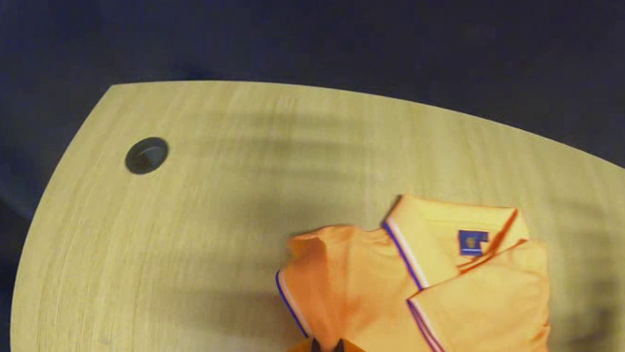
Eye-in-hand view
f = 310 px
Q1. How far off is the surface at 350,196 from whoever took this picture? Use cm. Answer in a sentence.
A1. The distance from the camera to the surface at 350,196 is 31 centimetres.

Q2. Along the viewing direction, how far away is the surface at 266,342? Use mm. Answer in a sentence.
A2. Relative to the camera, the surface at 266,342 sits at a depth of 215 millimetres.

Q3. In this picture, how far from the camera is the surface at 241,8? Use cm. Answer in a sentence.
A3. In this image, the depth of the surface at 241,8 is roughly 27 centimetres.

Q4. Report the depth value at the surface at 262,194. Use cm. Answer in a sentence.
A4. The distance from the camera to the surface at 262,194 is 31 centimetres.

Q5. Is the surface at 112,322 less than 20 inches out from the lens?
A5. Yes.

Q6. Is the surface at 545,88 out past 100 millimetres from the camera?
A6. Yes.

